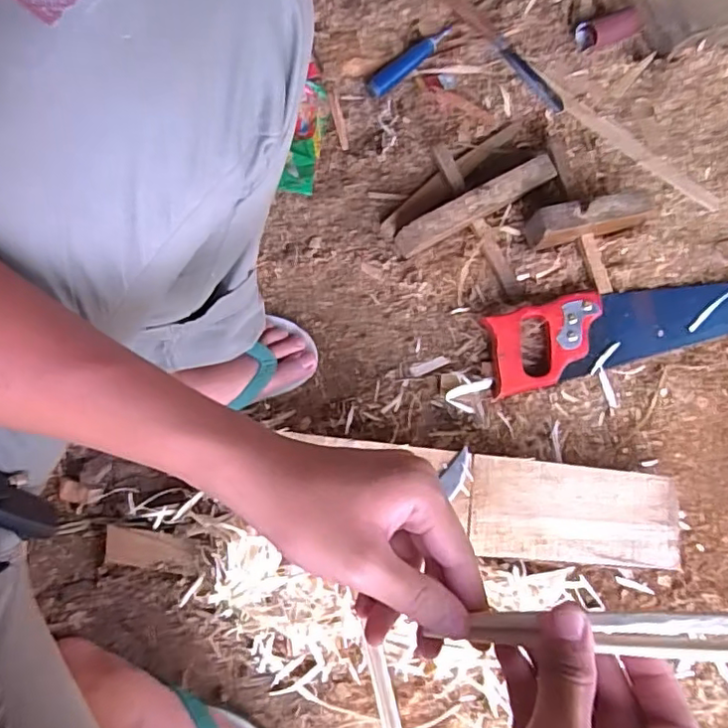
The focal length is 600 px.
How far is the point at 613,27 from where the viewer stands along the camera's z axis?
29.01 inches

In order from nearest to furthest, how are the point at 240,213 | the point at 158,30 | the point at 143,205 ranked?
the point at 158,30, the point at 143,205, the point at 240,213

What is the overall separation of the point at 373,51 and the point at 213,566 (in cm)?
63.8

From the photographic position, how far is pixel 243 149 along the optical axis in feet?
1.031

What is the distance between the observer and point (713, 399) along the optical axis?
2.171ft

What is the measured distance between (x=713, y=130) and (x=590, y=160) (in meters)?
0.163

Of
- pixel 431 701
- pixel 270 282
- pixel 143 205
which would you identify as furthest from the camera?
pixel 270 282

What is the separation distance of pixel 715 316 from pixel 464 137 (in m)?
0.349

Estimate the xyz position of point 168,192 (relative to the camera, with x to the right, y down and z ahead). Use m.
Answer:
(-0.104, -0.091, 0.311)

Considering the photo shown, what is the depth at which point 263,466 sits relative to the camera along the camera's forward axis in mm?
285

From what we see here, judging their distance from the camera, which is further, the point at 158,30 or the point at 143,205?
the point at 143,205

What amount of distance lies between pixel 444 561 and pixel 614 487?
35.1 centimetres

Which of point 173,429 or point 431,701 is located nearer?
point 173,429

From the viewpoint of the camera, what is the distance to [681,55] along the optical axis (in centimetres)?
74.8

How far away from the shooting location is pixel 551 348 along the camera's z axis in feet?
2.146

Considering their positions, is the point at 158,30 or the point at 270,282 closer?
the point at 158,30

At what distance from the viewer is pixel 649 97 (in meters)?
0.742

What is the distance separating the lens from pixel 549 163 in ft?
2.211

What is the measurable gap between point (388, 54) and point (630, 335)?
0.451 metres

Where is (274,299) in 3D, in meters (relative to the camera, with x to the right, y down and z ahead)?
(-0.105, -0.075, 0.690)

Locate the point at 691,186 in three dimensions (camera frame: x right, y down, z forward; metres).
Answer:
(0.387, -0.210, 0.717)

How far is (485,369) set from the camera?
0.663m

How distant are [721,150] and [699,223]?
0.104 metres
